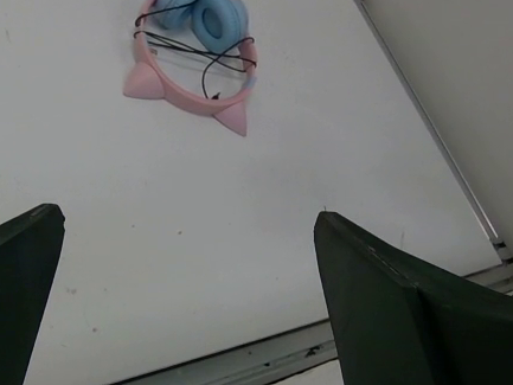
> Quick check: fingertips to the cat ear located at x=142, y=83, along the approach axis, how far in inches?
Approx. 13.7 inches
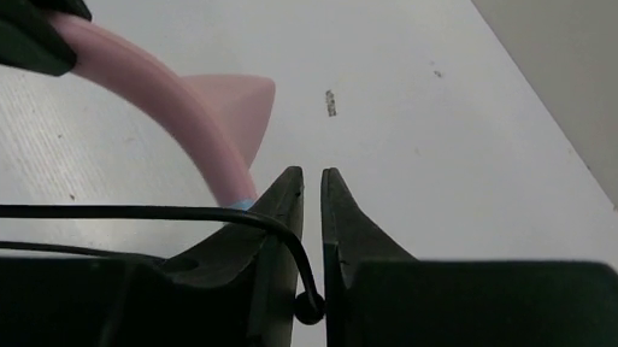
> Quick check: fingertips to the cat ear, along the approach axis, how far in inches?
Approx. 2.0 inches
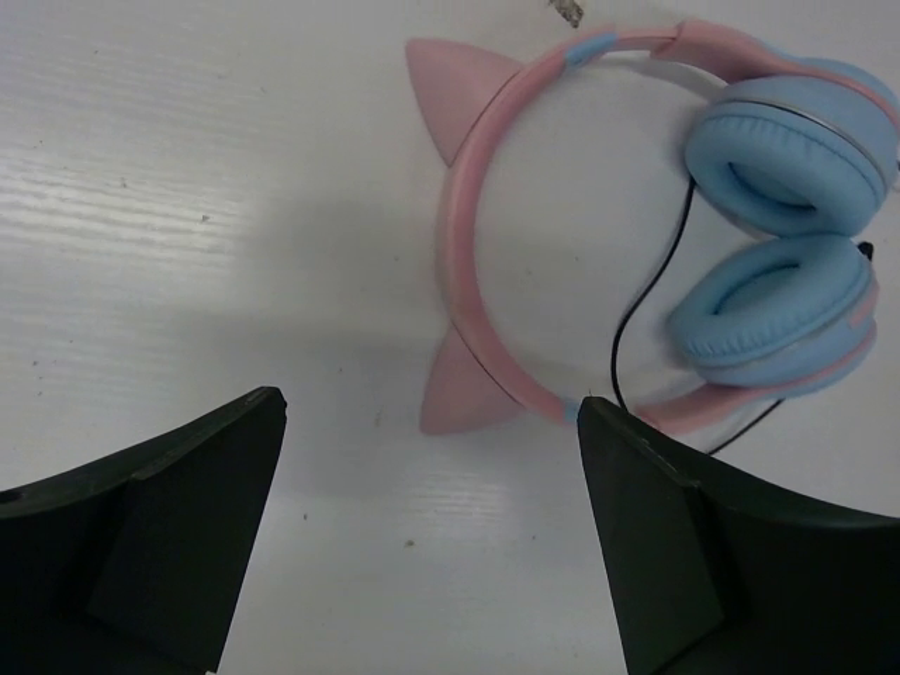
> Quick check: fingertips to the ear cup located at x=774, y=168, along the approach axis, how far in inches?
Approx. 4.6 inches
